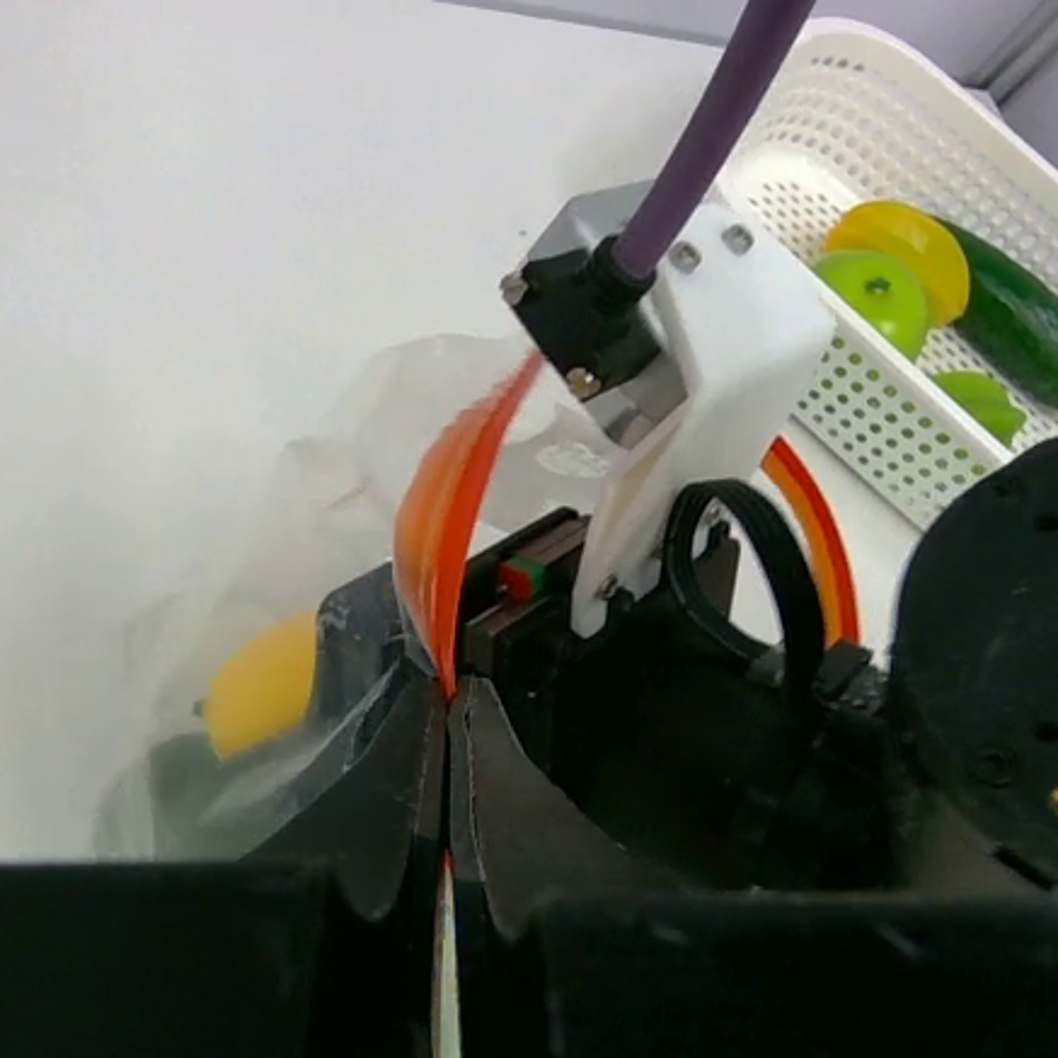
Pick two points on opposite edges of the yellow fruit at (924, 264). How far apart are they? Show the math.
Physical size ~ 8.6 cm
Edges: (846, 213), (967, 293)
Apparent size = sqrt((967 - 846)**2 + (293 - 213)**2) = 145 px
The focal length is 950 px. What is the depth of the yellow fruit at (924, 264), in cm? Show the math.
Depth = focal length * physical size / apparent size = 950 * 8.6 / 145 = 56.3 cm
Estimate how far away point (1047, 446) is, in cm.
10.6
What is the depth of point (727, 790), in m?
0.172
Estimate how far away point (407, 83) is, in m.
0.535
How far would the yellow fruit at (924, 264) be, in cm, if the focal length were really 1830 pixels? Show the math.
Depth = focal length * physical size / apparent size = 1830 * 8.6 / 145 = 108.5 cm
